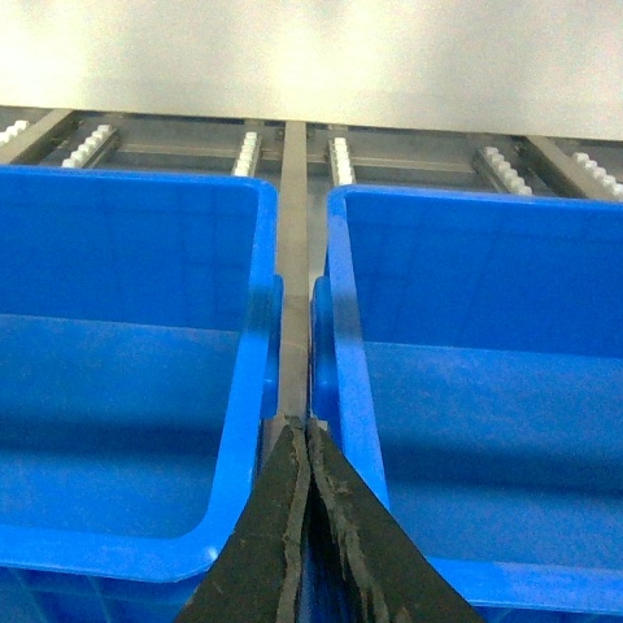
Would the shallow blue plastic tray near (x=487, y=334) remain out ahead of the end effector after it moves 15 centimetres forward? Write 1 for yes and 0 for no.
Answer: 1
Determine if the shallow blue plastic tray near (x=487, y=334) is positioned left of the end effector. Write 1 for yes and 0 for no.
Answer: 0
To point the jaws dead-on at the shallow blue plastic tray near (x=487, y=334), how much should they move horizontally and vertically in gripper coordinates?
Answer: 20.6 centimetres right and 18.6 centimetres down
